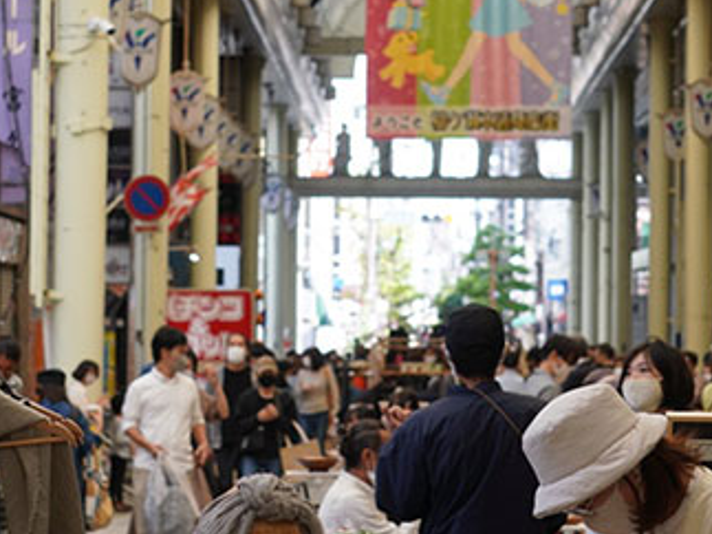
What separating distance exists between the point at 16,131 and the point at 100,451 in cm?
531

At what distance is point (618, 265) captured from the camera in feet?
163

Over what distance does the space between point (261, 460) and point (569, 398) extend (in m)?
12.3

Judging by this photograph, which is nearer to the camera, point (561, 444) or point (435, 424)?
point (561, 444)

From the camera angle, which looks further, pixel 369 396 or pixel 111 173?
pixel 111 173

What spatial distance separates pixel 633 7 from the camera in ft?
127

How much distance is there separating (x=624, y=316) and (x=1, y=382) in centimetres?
4283

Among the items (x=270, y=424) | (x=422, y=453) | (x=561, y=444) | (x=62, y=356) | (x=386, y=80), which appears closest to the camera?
(x=561, y=444)

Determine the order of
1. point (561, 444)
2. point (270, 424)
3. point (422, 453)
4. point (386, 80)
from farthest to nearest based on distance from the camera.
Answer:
point (386, 80) → point (270, 424) → point (422, 453) → point (561, 444)

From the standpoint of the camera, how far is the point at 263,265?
54297mm

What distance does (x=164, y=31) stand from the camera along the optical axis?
2483 centimetres

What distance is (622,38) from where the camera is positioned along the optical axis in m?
41.8

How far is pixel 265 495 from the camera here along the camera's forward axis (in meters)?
4.99

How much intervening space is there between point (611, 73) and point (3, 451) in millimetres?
43320

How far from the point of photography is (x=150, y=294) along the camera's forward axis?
25780mm

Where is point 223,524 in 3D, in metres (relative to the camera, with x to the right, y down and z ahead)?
(-0.28, 0.54, 4.96)

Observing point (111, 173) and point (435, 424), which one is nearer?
point (435, 424)

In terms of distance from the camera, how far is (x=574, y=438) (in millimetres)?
4045

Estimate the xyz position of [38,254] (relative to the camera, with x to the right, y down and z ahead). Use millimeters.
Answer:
(-2765, -106, 20392)

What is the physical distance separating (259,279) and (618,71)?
9075 millimetres

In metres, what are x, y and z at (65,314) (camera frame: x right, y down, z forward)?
(-2.57, 0.42, 20.67)

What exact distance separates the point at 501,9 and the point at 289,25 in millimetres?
17301

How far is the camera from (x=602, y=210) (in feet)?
169
